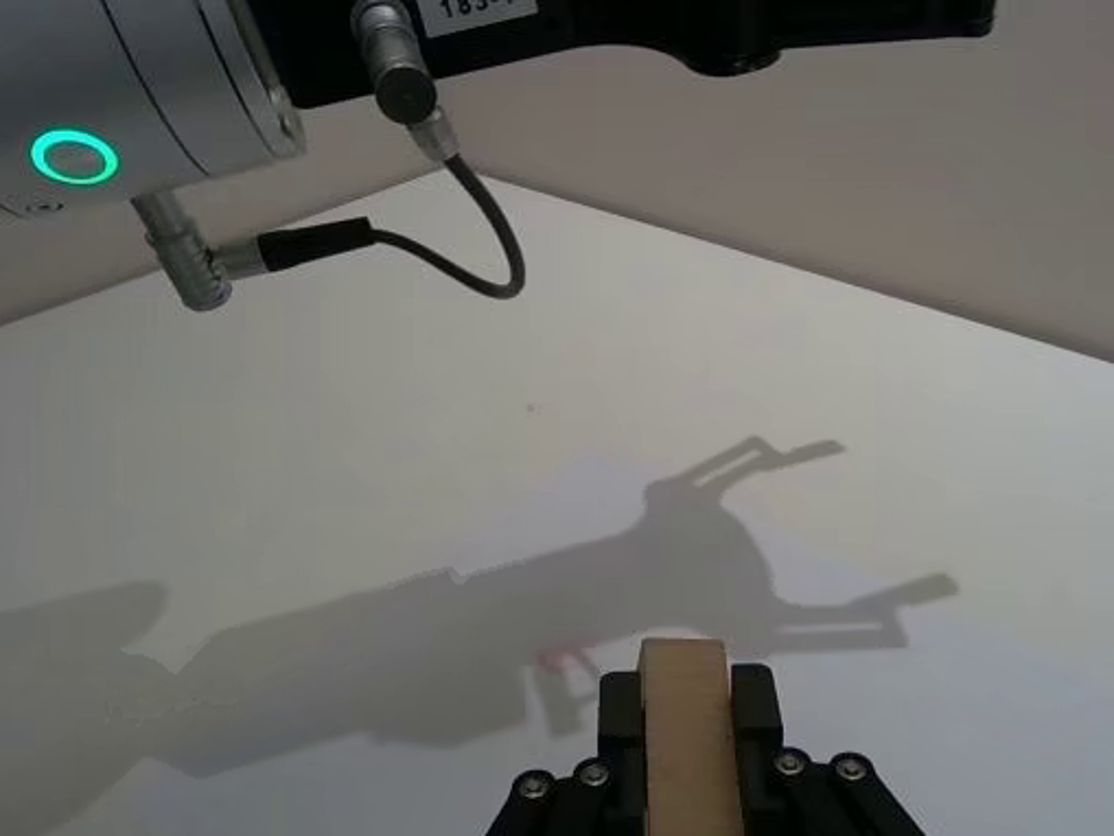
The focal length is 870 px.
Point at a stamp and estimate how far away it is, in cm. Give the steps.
Location: (688, 788)
Endpoints: (646, 755), (733, 751)
Size in pixels = √((733 − 646)² + (755 − 751)²) = 87 px
Physical size ≈ 1.6 cm
Distance from the camera = focal length × physical size / size in pixels = 870 × 1.6 / 87 = 16.0 cm
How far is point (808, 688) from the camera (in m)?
0.278
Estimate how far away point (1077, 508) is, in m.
0.335
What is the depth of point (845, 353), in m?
0.433
